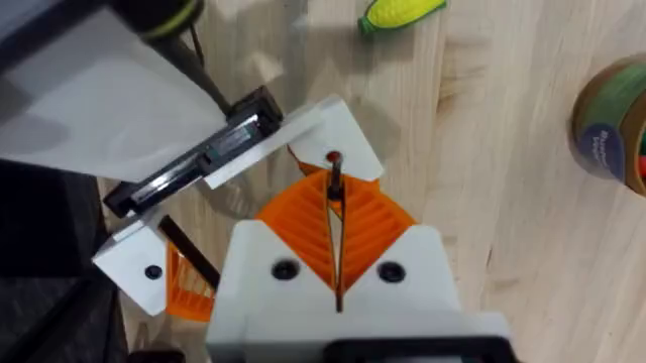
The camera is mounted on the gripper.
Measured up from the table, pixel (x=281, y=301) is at 294 mm.
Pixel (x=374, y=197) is 243 mm above the table.
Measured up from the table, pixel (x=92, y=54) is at 271 mm.
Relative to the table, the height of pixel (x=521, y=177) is 0 mm.
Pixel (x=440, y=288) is 293 mm above the table.
